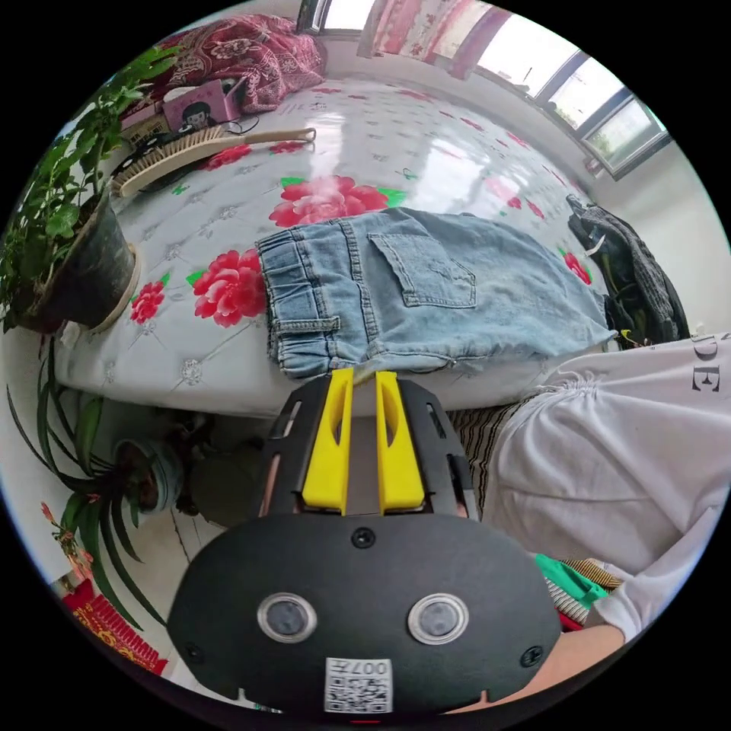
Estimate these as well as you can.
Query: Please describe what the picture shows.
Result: A gripper with yellow jaws is positioned before a pair of light blue denim bottoms on a glossy surface with a red floral pattern, with potted plants to the left, windows in the background and a person in a white shirt to the right.
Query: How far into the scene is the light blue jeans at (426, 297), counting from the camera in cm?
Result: 25.1 cm, roughly.
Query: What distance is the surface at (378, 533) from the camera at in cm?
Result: It's roughly 4.7 cm from the lens.
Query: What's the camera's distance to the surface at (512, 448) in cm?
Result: Roughly 23.2 cm.
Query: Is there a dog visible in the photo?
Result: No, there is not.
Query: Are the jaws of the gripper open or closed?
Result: The jaws of the gripper are slightly open.
